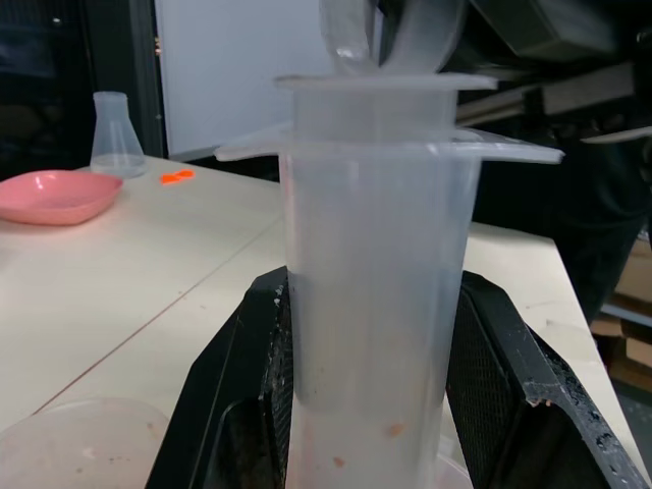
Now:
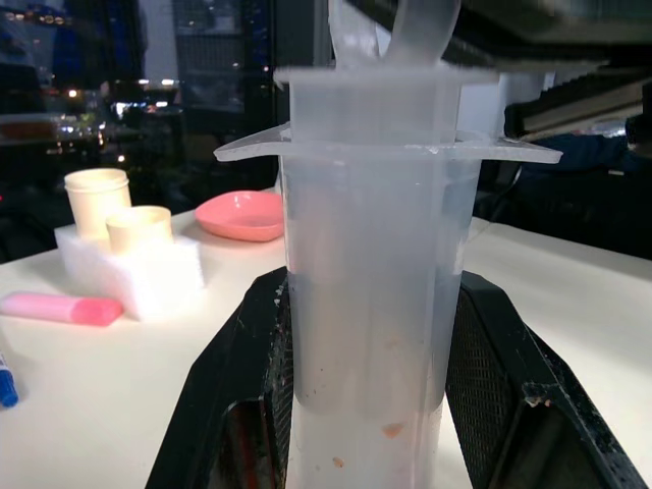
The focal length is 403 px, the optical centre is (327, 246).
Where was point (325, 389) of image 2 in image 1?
moved
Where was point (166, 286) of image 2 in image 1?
out of view
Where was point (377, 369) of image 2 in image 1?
moved
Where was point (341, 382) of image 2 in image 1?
moved
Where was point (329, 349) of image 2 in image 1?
moved
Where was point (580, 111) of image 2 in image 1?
moved
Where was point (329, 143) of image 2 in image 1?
moved
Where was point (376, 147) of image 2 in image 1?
moved
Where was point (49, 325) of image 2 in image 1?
out of view
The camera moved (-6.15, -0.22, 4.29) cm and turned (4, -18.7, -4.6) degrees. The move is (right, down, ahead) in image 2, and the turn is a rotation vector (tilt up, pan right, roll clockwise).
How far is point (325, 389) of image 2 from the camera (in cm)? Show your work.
Same point in image 1: it moved, so can't triangulate
Estimated depth: about 8.3 cm
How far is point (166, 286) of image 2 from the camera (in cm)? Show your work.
Same point in image 1: out of view, so can't triangulate
Estimated depth: about 41.1 cm
